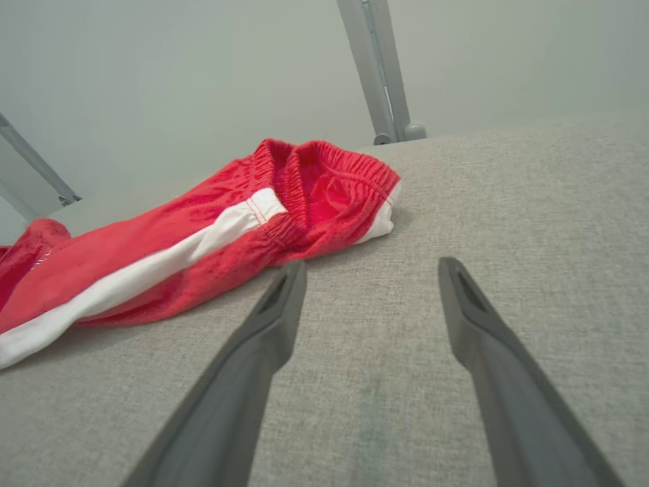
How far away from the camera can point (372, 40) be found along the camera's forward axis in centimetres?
54.1

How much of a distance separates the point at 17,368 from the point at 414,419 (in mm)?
281

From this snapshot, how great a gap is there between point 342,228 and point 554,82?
0.529 metres

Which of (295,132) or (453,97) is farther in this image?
(295,132)

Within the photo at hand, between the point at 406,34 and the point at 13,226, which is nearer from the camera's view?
the point at 406,34

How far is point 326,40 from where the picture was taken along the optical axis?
21.94 inches

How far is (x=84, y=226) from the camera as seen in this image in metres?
0.423

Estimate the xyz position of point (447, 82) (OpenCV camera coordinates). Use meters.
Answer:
(0.211, -0.276, 0.547)

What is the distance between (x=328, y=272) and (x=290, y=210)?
0.045 meters

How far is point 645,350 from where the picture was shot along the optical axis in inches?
4.33

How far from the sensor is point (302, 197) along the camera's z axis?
0.683ft

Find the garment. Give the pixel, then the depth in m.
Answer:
[198, 244], 0.200 m

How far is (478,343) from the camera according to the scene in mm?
75

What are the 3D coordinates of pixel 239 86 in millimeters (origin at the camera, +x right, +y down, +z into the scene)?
(-164, -307, 666)

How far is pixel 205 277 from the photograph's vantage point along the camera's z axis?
20.3 centimetres

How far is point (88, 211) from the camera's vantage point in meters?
0.468

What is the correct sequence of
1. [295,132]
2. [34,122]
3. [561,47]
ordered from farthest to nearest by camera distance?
[34,122] → [295,132] → [561,47]

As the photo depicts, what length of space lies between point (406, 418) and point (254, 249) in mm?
120
